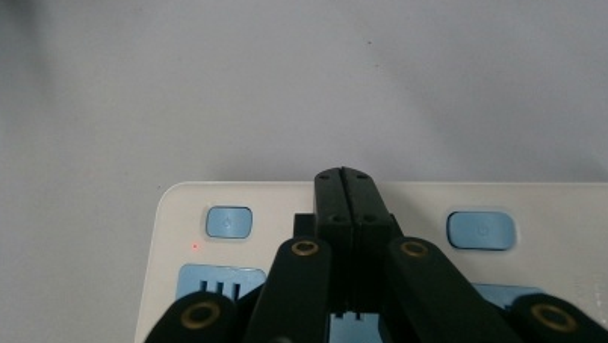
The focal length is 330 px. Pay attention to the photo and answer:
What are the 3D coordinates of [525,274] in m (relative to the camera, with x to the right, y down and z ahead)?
(0.064, 0.030, 0.093)

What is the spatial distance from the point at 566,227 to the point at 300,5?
0.500 ft

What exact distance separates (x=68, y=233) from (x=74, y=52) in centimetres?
11.7

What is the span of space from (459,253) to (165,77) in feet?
0.56

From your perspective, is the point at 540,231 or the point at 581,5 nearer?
the point at 540,231

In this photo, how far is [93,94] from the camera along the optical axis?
195mm

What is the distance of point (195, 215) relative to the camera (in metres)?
0.12

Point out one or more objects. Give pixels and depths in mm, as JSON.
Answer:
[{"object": "small red light", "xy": [194, 245], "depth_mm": 121}]

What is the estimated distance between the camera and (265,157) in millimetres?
155

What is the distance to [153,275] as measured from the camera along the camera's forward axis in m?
0.12

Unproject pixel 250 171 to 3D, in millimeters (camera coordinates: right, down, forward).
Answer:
(-25, 0, 156)

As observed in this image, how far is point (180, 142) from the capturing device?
0.17 metres

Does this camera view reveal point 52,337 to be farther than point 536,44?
Yes

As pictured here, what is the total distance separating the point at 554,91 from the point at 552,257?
0.243ft

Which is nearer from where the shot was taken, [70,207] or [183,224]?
[183,224]

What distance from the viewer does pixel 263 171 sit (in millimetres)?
154

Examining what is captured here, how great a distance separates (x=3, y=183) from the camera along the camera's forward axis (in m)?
0.20

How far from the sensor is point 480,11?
0.15 m
